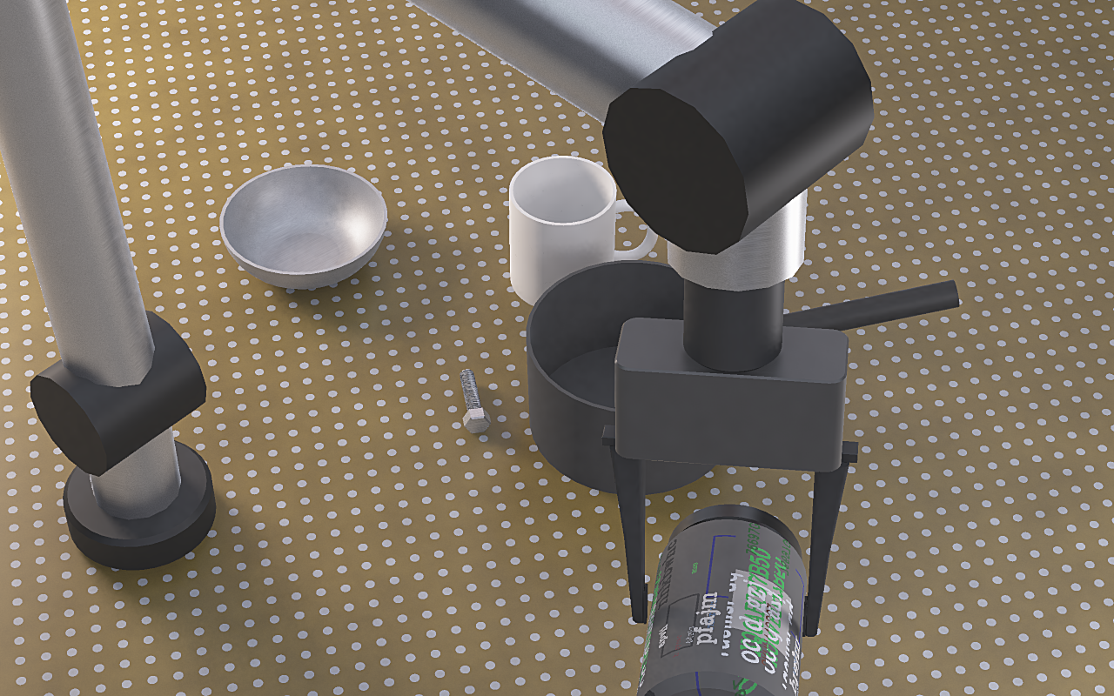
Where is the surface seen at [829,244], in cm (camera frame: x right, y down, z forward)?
(23.8, -9.0, 190.3)

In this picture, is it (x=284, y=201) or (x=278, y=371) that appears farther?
(x=284, y=201)

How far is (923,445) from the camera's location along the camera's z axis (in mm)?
1733

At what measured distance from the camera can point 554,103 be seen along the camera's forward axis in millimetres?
2042

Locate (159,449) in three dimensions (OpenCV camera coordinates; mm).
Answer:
(-291, 74, 1595)

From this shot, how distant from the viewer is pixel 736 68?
0.97 m

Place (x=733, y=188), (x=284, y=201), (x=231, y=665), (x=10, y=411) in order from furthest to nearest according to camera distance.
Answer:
(x=284, y=201)
(x=10, y=411)
(x=231, y=665)
(x=733, y=188)

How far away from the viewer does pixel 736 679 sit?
3.615 ft

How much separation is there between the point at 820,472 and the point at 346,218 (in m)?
0.89

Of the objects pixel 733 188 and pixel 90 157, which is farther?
pixel 90 157

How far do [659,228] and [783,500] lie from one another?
2.347ft

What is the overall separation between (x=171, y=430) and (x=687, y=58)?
0.74m

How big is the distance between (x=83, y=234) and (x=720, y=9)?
0.89m

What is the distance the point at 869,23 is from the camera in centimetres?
213.4

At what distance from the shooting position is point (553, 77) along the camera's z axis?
1.02 m

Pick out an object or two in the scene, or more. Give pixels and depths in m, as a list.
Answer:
- bolt (473,403): 1.743 m
- jar (726,608): 1.143 m

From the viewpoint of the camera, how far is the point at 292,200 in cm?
191.2

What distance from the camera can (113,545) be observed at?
1.61 m
